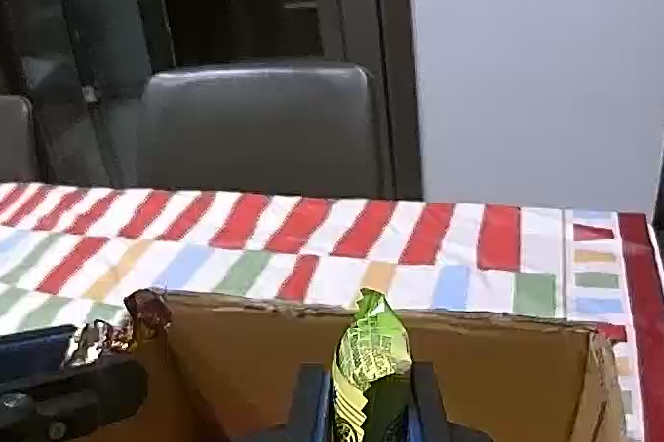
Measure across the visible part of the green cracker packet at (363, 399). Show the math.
Physical span ≈ 1.4 cm
Opposite edges: (335, 398), (407, 403)
Span in pixels = √((407 - 335)² + (403 - 398)²) = 72 px
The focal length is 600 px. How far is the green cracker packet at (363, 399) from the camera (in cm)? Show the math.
Depth = focal length · physical span / span in pixels = 600 · 1.4 / 72 = 11.7 cm
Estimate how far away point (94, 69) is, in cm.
176.6
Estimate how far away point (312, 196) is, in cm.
78.5
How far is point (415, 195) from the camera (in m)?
1.546
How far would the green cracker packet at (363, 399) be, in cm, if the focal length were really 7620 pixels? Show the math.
Depth = focal length · physical span / span in pixels = 7620 · 1.4 / 72 = 148.2 cm
